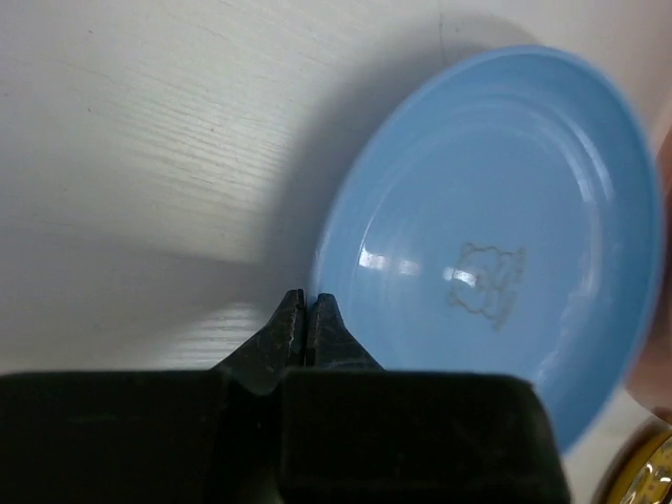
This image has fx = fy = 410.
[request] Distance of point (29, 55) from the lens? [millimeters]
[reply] Roughly 104 mm
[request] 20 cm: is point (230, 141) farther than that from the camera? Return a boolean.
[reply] False
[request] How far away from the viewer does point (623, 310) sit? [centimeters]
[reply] Roughly 21.1 cm
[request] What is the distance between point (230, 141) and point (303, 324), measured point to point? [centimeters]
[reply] Roughly 6.6 cm
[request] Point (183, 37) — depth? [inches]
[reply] Roughly 4.7 in
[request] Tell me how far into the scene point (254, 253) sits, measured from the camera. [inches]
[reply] Roughly 5.9 in
